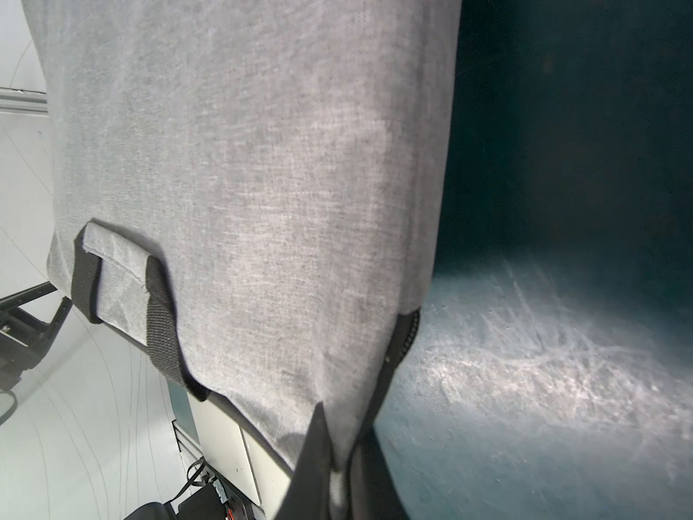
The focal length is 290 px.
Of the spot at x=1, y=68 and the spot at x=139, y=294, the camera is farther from the spot at x=1, y=68.
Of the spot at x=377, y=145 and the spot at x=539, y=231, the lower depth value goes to the spot at x=377, y=145.
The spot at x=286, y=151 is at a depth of 0.08 metres.
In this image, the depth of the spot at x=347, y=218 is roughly 0.07 metres.
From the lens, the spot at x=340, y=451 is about 0.08 metres away.
